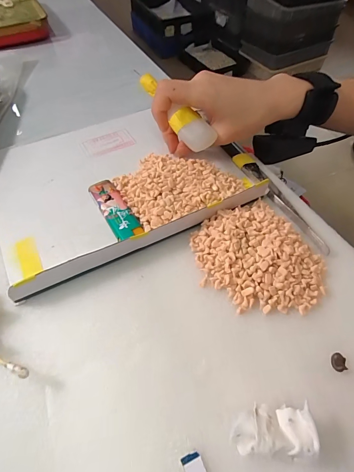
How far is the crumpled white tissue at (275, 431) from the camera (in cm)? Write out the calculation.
Endpoints: (231, 433), (316, 429)
Physical size: about 4.9 cm
Size in the image = sqrt((316 - 231)^2 + (433 - 429)^2) = 85 px
Focal length: about 300 px
Distance from the camera = focal length * physical size / size in the image = 300 * 4.9 / 85 = 17.3 cm
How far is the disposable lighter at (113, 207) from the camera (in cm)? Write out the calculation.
Endpoints: (99, 182), (132, 237)
Physical size: about 5.8 cm
Size in the image = sqrt((132 - 99)^2 + (237 - 182)^2) = 64 px
Distance from the camera = focal length * physical size / size in the image = 300 * 5.8 / 64 = 27.2 cm
